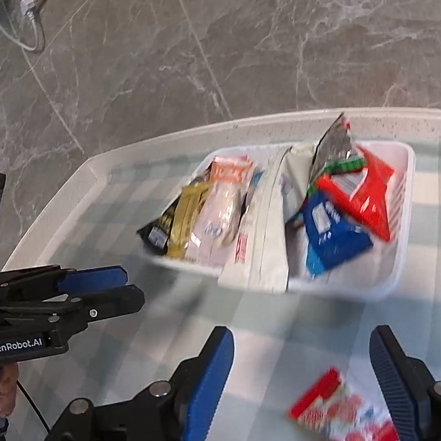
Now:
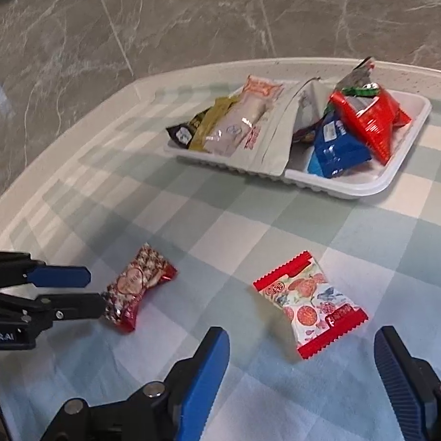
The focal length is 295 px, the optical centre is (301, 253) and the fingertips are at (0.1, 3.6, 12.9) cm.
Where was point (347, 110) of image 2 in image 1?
[338, 195]
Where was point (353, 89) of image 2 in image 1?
[337, 164]
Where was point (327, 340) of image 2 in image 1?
out of view
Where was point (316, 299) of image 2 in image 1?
[359, 423]
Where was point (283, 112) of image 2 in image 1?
[268, 210]
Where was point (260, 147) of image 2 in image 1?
[253, 259]
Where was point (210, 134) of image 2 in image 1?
[188, 237]
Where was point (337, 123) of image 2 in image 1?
[327, 206]
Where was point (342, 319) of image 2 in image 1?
[386, 435]
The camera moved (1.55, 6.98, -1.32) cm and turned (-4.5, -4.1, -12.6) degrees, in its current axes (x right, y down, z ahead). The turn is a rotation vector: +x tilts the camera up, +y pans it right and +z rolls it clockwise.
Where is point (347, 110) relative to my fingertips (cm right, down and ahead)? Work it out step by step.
In image 1: (338, 195)
Lens distortion: too large to triangulate
Estimated depth ≈ 23.1 cm
Right of the camera ≈ 4.0 cm
Down from the camera ≈ -12.3 cm
Offset = (right, down, depth) - fingertips = (4.0, -12.3, 23.1) - (0.1, 3.6, 12.9) = (3.9, -15.9, 10.2) cm
Would the fingertips close on that exact spot? no
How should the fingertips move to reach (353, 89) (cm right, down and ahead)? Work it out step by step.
In image 1: (337, 164)
Lens distortion: too large to triangulate
Estimated depth ≈ 23.8 cm
Right of the camera ≈ 4.8 cm
Down from the camera ≈ -15.1 cm
Offset = (right, down, depth) - fingertips = (4.8, -15.1, 23.8) - (0.1, 3.6, 12.9) = (4.7, -18.7, 10.9) cm
Would the fingertips close on that exact spot? no
